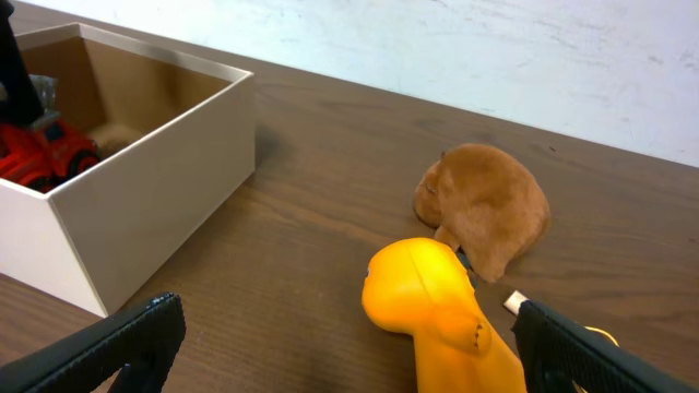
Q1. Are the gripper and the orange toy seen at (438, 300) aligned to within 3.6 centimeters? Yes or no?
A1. no

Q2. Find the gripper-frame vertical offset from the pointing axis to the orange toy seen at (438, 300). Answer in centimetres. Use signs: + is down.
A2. 6.3

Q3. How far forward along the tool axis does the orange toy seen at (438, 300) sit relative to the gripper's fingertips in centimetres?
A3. 8.2

